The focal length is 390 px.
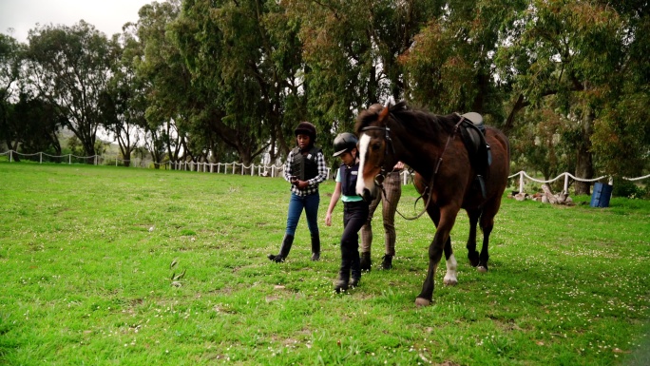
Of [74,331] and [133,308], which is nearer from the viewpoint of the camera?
[74,331]

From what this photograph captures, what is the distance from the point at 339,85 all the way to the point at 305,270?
19.1 m

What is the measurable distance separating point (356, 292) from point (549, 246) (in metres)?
6.06

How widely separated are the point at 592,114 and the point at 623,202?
16.5 feet

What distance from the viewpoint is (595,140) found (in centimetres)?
1546

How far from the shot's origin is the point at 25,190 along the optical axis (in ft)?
49.1

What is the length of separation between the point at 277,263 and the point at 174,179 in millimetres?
22649

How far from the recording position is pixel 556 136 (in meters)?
31.9

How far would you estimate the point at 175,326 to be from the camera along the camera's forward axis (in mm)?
4078

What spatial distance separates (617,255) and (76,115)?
186 feet

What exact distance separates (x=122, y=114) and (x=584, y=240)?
54.8m

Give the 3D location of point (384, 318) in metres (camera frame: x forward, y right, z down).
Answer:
(4.43, 0.67, 1.54)

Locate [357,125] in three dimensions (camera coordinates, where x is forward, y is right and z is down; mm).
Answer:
(4887, 409, -724)

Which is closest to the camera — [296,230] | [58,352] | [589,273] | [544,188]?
[58,352]

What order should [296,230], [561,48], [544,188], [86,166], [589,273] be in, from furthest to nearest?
[86,166] → [544,188] → [561,48] → [296,230] → [589,273]

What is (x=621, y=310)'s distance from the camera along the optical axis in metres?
4.95

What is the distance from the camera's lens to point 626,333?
13.8 ft

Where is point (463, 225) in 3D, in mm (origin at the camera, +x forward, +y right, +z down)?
(11734, 4146, 1282)

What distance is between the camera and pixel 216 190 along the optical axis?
20.3 metres

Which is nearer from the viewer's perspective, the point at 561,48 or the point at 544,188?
the point at 561,48

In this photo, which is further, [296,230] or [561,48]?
[561,48]

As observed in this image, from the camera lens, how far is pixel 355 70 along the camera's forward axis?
24219 millimetres

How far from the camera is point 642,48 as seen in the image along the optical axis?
1258cm
